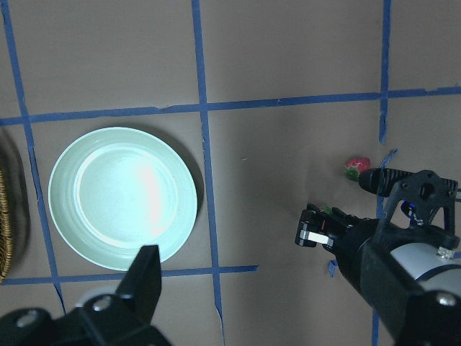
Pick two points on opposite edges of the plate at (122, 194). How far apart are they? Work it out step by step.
Actual span ≈ 19.6 cm
Edges: (51, 214), (192, 181)
Span in pixels = √((192 − 51)² + (214 − 181)²) = 145 px
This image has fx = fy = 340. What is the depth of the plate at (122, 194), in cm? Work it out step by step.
Depth = focal length × actual span ÷ span in pixels = 340 × 19.6 ÷ 145 = 46.0 cm
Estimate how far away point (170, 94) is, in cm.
44.2
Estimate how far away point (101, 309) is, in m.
0.096
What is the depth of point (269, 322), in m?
0.519
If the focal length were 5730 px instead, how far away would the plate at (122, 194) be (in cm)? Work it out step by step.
Depth = focal length × actual span ÷ span in pixels = 5730 × 19.6 ÷ 145 = 774.5 cm
